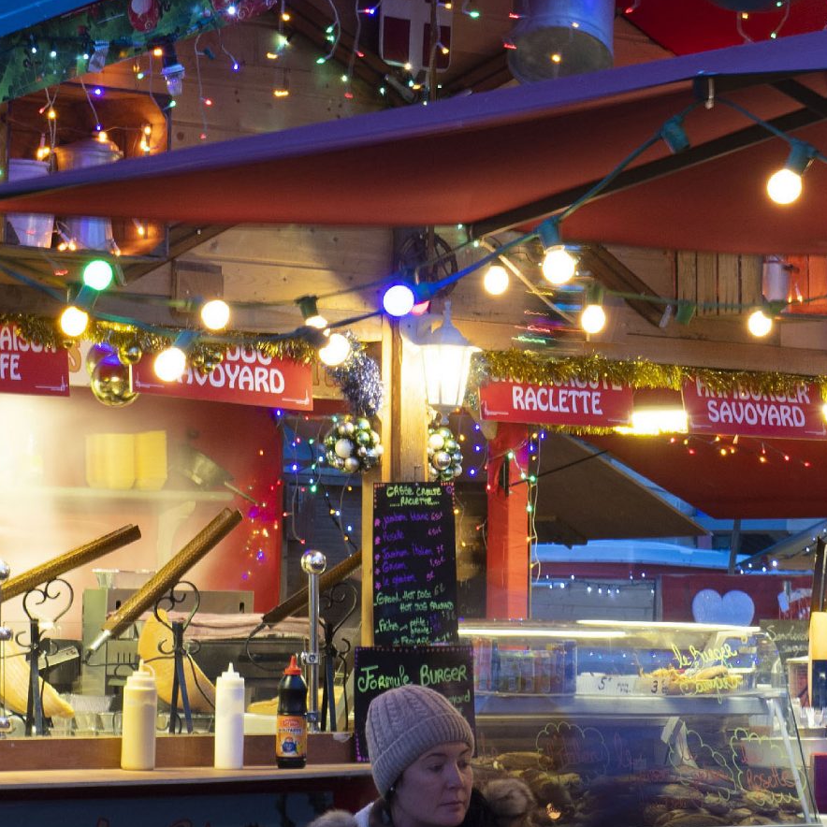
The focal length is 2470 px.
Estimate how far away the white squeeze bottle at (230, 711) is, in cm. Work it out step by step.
Endpoints: (233, 664), (229, 769)
Actual span ≈ 36.3 cm
Apparent span = √((233 - 229)² + (769 - 664)²) = 105 px
Depth = focal length × actual span / apparent span = 2470 × 36.3 / 105 = 853.9 cm
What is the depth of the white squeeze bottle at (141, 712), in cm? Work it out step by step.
Endpoints: (142, 667), (138, 770)
Actual span ≈ 34.6 cm
Apparent span = √((142 - 138)² + (770 - 667)²) = 103 px
Depth = focal length × actual span / apparent span = 2470 × 34.6 / 103 = 829.7 cm
